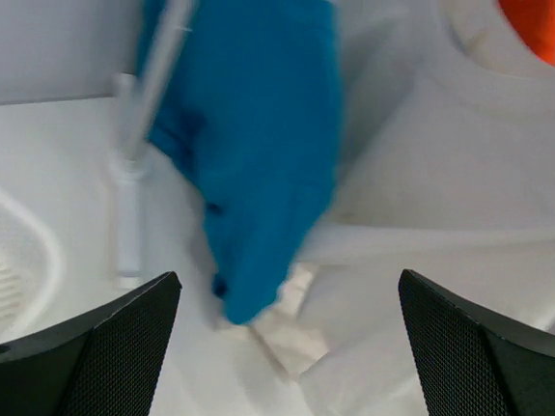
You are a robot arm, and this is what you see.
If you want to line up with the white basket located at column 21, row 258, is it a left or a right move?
Left.
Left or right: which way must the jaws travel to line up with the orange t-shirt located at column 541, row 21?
Right.
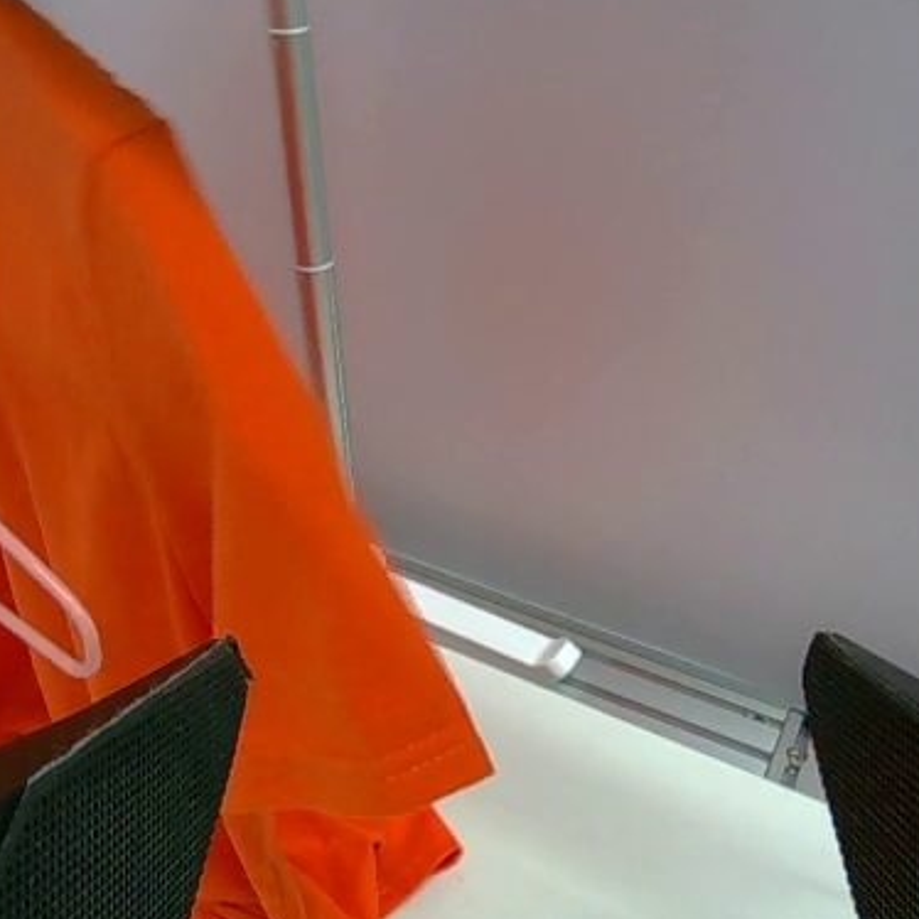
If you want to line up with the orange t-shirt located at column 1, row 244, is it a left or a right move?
Left.
